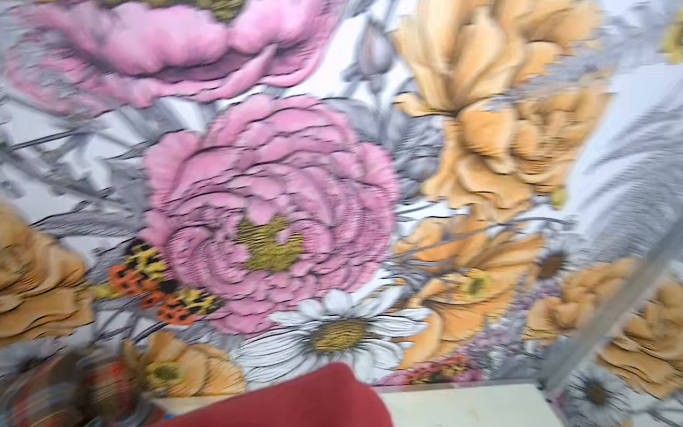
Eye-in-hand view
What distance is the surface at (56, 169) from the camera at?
37 cm.
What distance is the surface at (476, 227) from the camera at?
57 cm.
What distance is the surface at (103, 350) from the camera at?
47 cm.
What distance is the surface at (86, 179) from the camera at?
39 cm.
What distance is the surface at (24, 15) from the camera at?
31 cm.
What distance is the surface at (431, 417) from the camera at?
69 cm.
